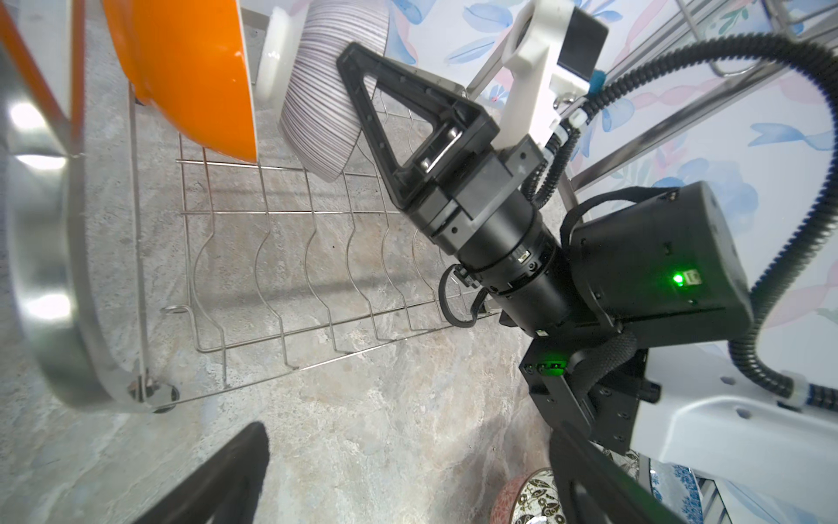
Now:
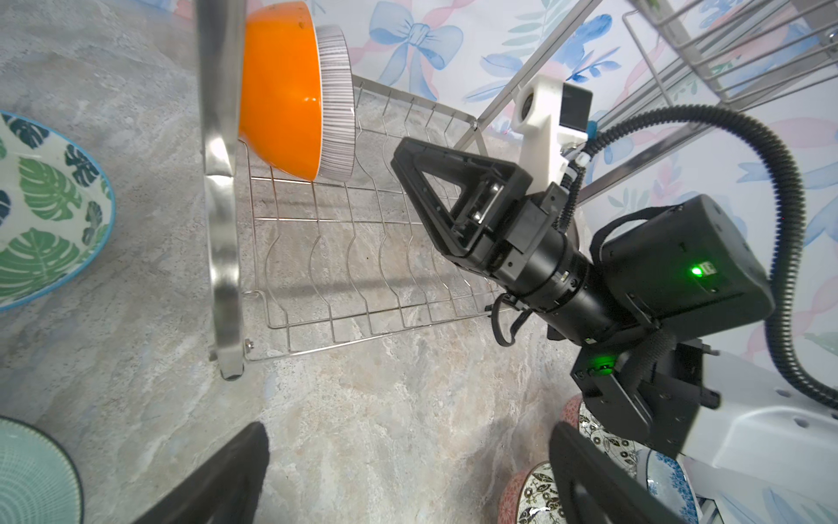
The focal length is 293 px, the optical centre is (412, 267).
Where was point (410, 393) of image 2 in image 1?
[387, 400]
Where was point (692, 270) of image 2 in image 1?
moved
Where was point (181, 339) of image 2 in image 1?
hidden
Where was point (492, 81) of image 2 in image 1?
[479, 37]
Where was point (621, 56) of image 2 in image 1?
[622, 7]
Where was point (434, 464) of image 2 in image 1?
[415, 478]
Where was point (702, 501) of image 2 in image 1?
[702, 481]
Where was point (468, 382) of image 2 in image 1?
[454, 381]
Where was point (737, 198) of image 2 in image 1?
[748, 164]
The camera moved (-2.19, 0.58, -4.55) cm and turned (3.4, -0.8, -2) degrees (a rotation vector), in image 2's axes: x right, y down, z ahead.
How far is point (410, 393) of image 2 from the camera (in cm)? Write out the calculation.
Same point in image 1: (387, 400)
Lens distortion: small, but non-square pixels can throw off triangulation
Depth by eye ≈ 31.0 cm
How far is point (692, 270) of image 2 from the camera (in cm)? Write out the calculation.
Same point in image 1: it moved, so can't triangulate
Depth by eye ≈ 15.8 cm
